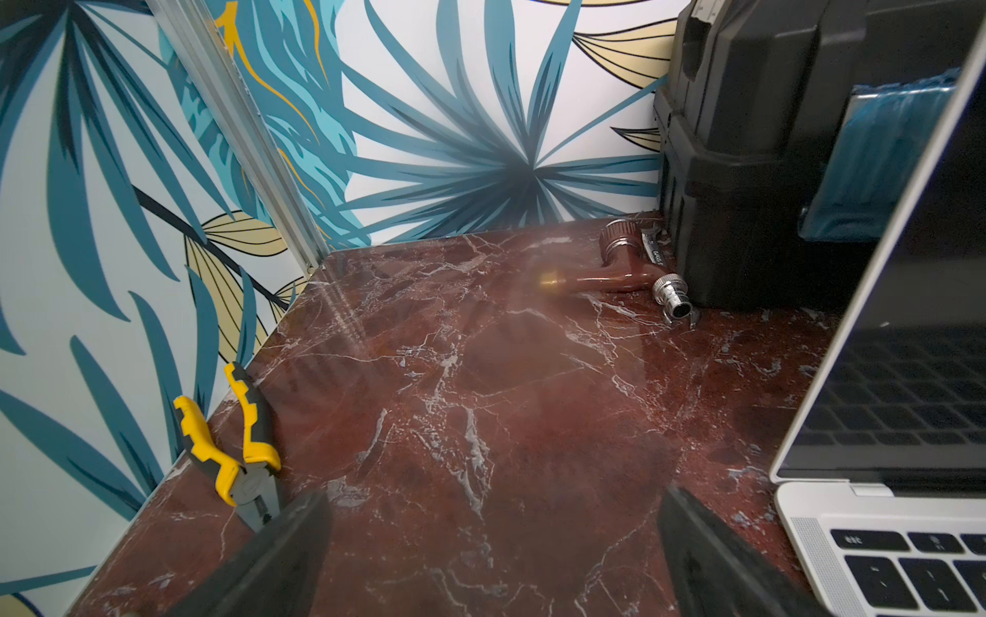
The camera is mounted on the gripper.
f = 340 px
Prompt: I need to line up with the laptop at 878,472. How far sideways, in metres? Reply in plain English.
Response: I need to move sideways to line up with the laptop at 878,472, and the move is 0.18 m right.

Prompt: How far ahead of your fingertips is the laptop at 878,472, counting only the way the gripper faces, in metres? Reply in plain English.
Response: Ignoring sideways offset, the laptop at 878,472 is ahead of the fingertips along the gripper's pointing direction by 0.05 m.

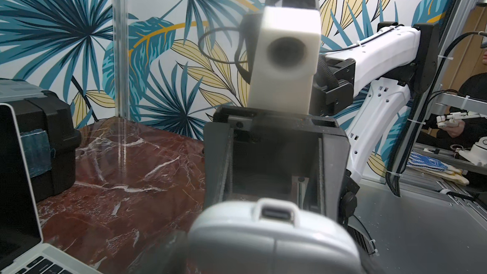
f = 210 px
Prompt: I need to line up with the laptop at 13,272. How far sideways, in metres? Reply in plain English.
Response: I need to move sideways to line up with the laptop at 13,272, and the move is 0.32 m left.

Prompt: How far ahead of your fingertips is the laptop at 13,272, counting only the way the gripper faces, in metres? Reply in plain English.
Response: Ignoring sideways offset, the laptop at 13,272 is ahead of the fingertips along the gripper's pointing direction by 0.10 m.

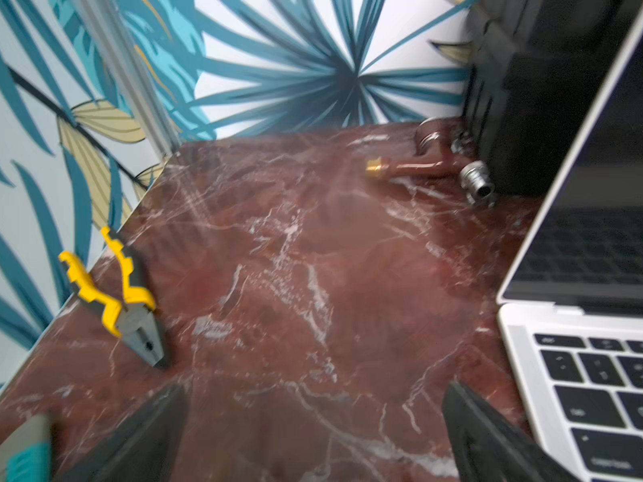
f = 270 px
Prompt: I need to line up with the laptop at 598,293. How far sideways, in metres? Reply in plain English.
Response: I need to move sideways to line up with the laptop at 598,293, and the move is 0.17 m right.

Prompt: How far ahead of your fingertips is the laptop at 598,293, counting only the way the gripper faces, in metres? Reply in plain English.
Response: Ignoring sideways offset, the laptop at 598,293 is ahead of the fingertips along the gripper's pointing direction by 0.07 m.

